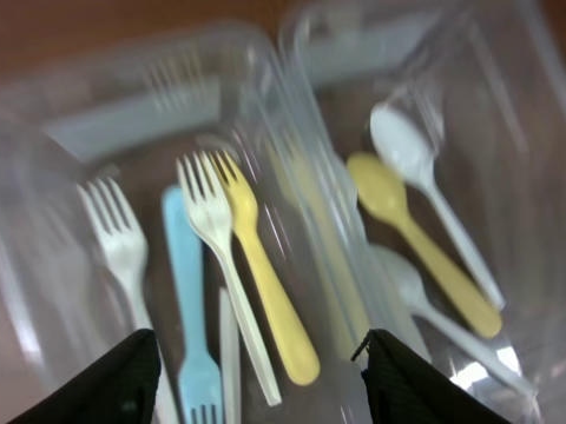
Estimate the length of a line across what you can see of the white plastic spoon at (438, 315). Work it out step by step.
Real span ~ 13.9 cm
Endpoints: (373, 251), (509, 385)
Span in pixels = sqrt((509 - 373)**2 + (385 - 251)**2) = 191 px
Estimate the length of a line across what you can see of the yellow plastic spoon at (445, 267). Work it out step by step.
Real span ~ 16.2 cm
Endpoints: (352, 155), (498, 331)
Span in pixels = sqrt((498 - 352)**2 + (331 - 155)**2) = 229 px
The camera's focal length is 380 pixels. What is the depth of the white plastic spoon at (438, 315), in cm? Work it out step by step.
Depth = focal length * real span / span in pixels = 380 * 13.9 / 191 = 27.7 cm
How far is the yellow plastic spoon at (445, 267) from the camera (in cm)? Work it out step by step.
Depth = focal length * real span / span in pixels = 380 * 16.2 / 229 = 26.9 cm
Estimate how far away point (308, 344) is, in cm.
25.0
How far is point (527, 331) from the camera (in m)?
0.277
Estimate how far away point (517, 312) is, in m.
0.277
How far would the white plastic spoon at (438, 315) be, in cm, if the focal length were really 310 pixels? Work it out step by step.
Depth = focal length * real span / span in pixels = 310 * 13.9 / 191 = 22.6 cm
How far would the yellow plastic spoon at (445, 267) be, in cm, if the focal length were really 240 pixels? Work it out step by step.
Depth = focal length * real span / span in pixels = 240 * 16.2 / 229 = 17.0 cm
